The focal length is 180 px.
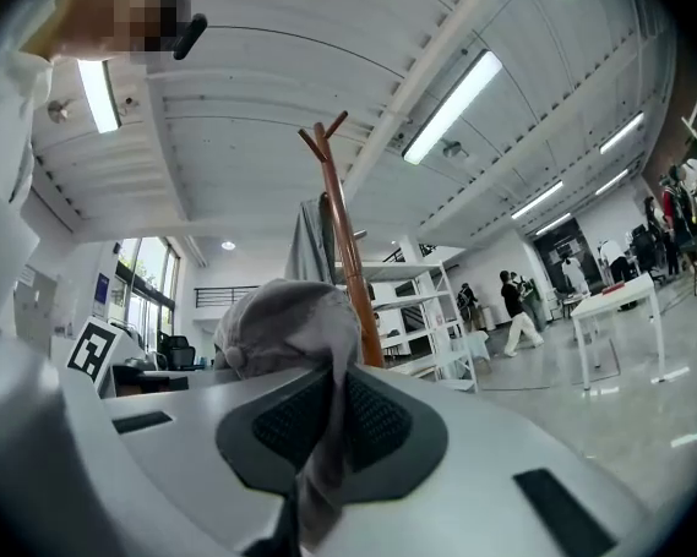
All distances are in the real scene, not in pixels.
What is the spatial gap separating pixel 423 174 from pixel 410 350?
4.146 m

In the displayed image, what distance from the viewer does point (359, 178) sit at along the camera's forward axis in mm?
1926

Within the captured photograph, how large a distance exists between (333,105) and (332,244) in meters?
1.687

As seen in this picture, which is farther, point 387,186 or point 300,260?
point 387,186

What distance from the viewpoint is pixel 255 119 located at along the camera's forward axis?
1189mm

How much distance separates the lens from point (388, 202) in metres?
2.736

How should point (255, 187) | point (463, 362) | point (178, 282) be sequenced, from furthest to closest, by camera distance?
point (178, 282), point (463, 362), point (255, 187)

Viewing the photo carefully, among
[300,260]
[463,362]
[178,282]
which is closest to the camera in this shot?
[300,260]

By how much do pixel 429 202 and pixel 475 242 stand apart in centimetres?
248.6

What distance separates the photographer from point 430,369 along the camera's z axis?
175.7 centimetres

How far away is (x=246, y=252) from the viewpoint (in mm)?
7180

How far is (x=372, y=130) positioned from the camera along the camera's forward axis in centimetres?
153.4

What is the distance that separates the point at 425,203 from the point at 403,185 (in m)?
0.729

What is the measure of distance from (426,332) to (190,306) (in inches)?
313.27

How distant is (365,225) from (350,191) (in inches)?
40.79

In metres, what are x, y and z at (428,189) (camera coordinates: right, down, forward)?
(1.229, -1.359, 2.547)

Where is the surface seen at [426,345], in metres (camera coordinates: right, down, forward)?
(2.090, 1.801, 4.614)

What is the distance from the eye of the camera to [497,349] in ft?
11.441

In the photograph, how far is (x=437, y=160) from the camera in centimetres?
203.5

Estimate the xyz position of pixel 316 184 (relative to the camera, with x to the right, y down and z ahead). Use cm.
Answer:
(-39.1, -117.3, 212.0)

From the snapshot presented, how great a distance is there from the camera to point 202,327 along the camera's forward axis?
6646mm

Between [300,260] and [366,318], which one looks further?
[300,260]
